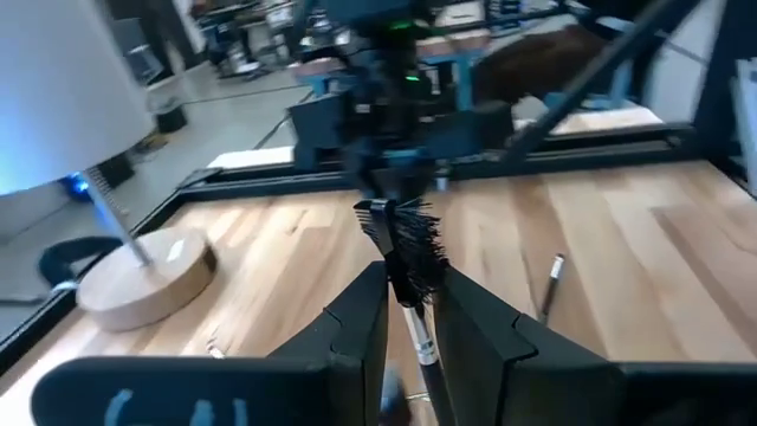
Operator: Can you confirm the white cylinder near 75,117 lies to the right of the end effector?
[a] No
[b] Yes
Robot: [a]
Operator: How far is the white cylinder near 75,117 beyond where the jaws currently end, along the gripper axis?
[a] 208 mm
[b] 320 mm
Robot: [a]
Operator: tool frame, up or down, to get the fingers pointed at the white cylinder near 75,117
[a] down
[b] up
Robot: [b]
